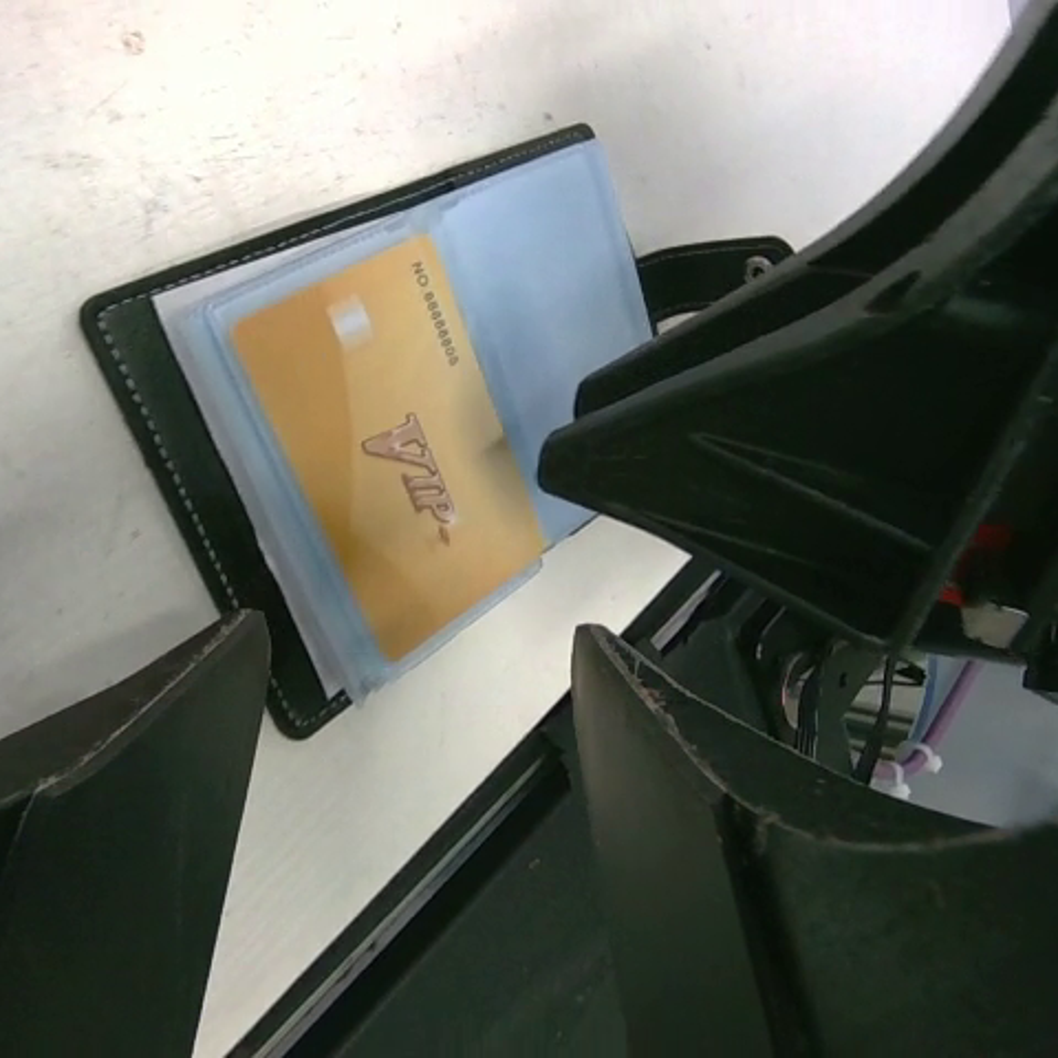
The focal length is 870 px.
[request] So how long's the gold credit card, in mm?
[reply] 84
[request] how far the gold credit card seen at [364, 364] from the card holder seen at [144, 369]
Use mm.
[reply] 47
